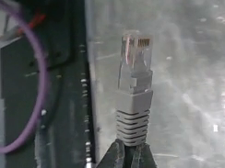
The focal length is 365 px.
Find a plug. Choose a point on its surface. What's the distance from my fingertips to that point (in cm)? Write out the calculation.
Where the fingertips would meet: at (130, 151), depth ≈ 14.9 cm
Plug: at (134, 83), depth ≈ 13.9 cm
Ahead = object depth − fingertip depth = 13.9 − 14.9 = -1.0 cm
Right of the fingertips ≈ 0.2 cm
Down from the fingertips ≈ -2.7 cm
Total distance = √(ahead² + right² + down²) = √((-1.0)² + 0.2² + (-2.7)²) = 2.9 cm
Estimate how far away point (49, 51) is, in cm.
39.4
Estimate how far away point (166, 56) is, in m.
0.327
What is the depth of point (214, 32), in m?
0.307
